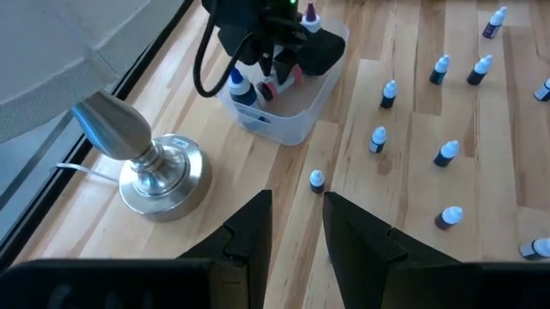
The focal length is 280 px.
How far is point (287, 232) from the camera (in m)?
0.365
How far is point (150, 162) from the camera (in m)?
0.353
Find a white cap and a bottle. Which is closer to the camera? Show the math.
White cap: pixel (449, 149), depth ≈ 34.8 cm
Bottle: pixel (482, 68), depth ≈ 41.1 cm
Comparison: 34.8 < 41.1
Closer: white cap
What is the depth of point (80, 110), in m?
0.250
